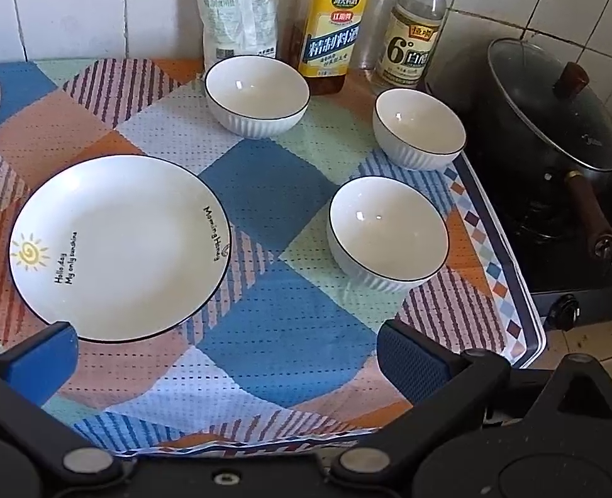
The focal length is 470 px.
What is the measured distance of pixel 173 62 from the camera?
1.881 feet

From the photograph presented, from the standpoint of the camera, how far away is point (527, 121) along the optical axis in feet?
1.702

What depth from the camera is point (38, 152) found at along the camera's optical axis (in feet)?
1.493

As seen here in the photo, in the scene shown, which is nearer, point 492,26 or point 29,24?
point 29,24

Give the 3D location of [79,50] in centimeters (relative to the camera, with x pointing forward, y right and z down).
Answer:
(54.2, -30.2, -27.0)

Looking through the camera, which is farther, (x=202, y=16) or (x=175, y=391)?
(x=202, y=16)

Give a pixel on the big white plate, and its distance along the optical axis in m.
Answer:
(119, 247), 0.403 m

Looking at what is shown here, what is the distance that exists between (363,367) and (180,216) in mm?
217

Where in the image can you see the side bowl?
(419, 128)

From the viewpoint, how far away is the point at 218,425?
393 millimetres

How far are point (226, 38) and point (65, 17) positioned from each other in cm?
21.9

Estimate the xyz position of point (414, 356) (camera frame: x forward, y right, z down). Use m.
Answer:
(0.116, 0.028, 0.027)

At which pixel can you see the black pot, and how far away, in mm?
(553, 118), 572 mm

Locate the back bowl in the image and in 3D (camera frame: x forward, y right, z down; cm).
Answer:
[256, 94], at (53.2, -5.6, -18.2)

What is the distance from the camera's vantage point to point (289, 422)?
40.3 cm

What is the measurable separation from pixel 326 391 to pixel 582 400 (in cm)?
33.1

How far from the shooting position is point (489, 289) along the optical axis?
477mm

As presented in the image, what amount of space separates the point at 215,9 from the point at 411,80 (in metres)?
0.270

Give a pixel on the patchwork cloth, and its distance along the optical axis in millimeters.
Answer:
[270,175], 498 millimeters

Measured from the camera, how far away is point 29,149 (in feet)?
1.491

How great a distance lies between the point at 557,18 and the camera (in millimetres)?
654

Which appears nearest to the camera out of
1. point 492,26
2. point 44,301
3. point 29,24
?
point 44,301
